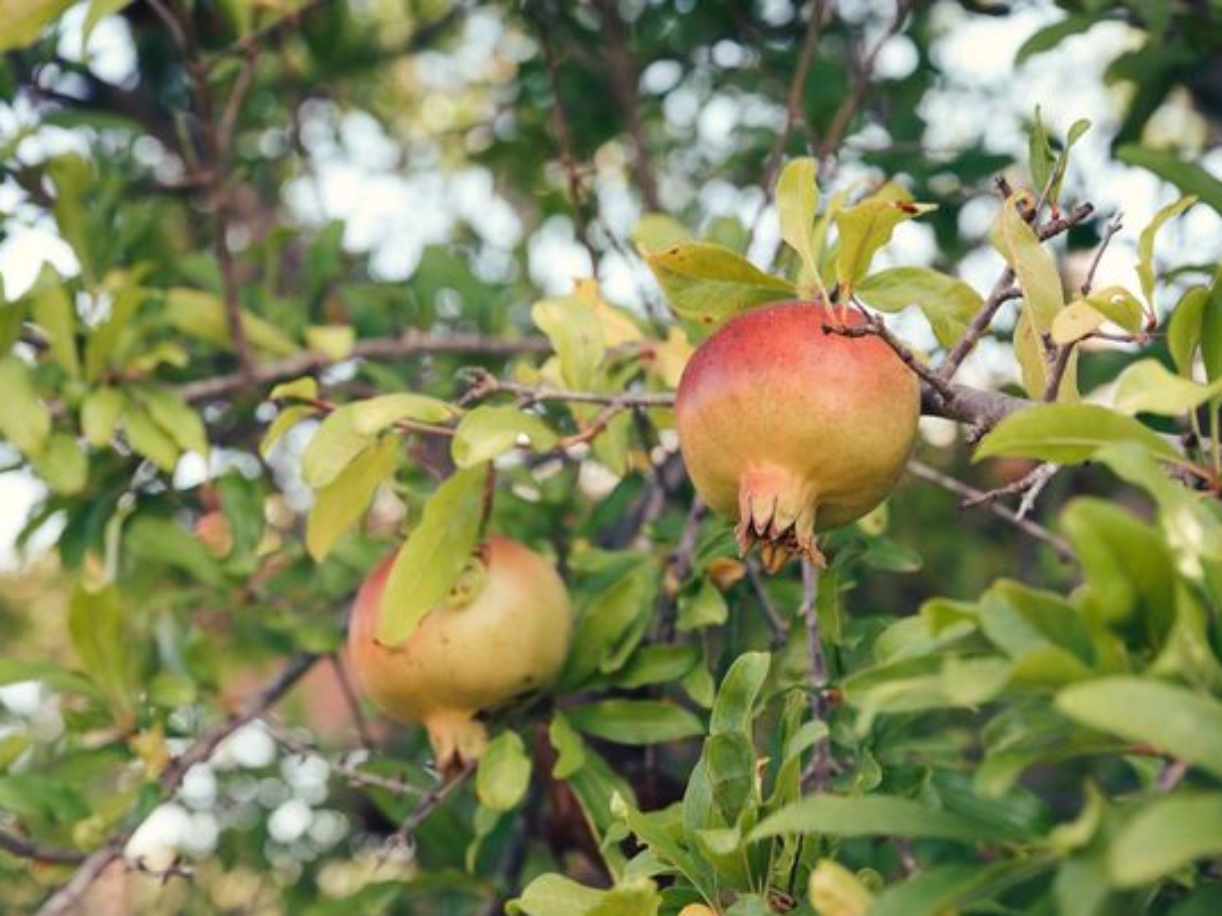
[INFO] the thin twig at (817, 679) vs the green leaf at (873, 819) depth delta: 17.5 centimeters
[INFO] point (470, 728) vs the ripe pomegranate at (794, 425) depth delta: 14.4 centimeters
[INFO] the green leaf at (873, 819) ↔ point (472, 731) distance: 25.2 centimeters
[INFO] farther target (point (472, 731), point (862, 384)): point (472, 731)
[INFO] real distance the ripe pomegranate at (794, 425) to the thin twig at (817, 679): 12.4 centimeters
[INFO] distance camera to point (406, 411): 73.3 centimeters
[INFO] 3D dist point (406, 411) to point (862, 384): 15.0 centimeters
